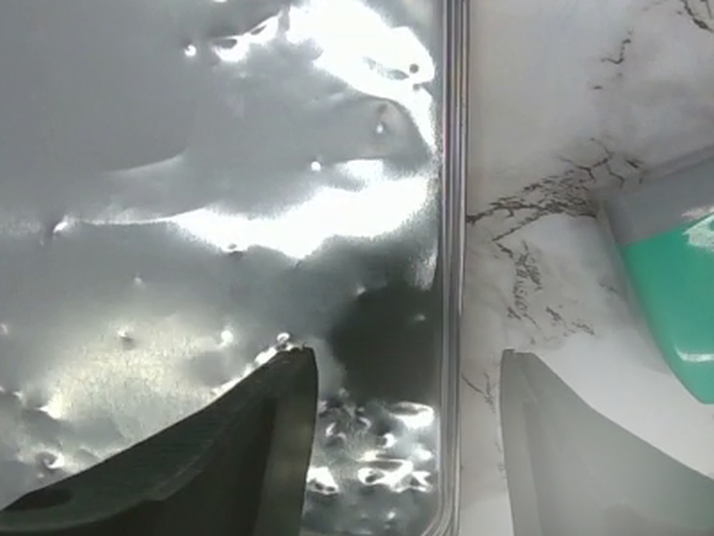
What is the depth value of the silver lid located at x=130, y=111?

17.1 centimeters or so.

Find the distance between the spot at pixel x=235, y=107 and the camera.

It's roughly 16.6 centimeters from the lens.

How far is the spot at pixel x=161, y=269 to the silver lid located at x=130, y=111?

Estimated: 3.8 centimeters.

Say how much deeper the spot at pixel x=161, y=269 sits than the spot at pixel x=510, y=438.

Roughly 4.4 centimeters.

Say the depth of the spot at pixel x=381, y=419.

Maybe 17.1 centimeters.

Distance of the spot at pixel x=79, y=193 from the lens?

Somewhere near 17.6 centimeters.

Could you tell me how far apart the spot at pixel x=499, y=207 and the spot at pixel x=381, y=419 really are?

Estimated: 5.9 centimeters.

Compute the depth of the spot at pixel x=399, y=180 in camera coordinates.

Its depth is about 16.2 centimeters.

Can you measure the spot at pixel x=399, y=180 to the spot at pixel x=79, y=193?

Estimated: 7.8 centimeters.

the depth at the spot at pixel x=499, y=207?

Approximately 16.0 centimeters.

